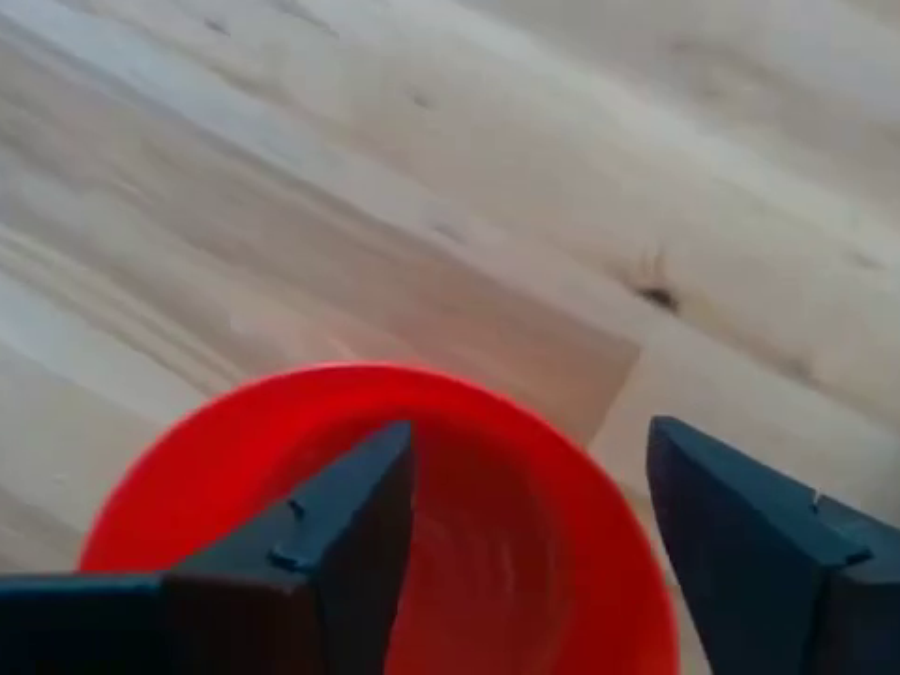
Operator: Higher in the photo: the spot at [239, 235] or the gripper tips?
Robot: the spot at [239, 235]
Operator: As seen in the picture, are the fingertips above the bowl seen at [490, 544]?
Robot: yes
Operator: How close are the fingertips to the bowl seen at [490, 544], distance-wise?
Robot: 2.3 in
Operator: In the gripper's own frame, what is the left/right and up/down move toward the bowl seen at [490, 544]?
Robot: 0.3 in left; 1.9 in down
